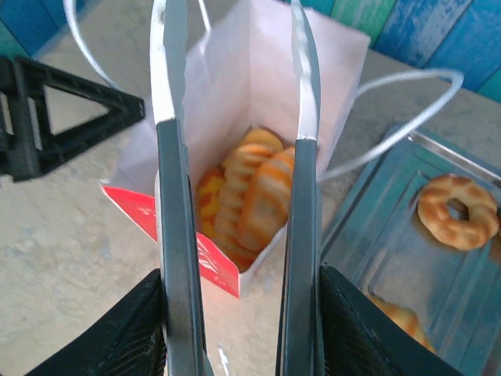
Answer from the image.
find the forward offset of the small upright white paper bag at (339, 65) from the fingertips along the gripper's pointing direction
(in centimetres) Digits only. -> 22.6
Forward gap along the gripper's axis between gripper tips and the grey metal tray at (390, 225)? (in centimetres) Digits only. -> 31.0
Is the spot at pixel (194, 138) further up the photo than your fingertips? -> yes
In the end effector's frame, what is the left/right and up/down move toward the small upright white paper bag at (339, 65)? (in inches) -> right 3.3, up 0.9
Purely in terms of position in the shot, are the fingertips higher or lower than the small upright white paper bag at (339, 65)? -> lower
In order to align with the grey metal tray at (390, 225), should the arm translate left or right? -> right
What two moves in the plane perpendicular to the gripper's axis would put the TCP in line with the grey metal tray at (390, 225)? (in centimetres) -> right 20.9, down 21.0
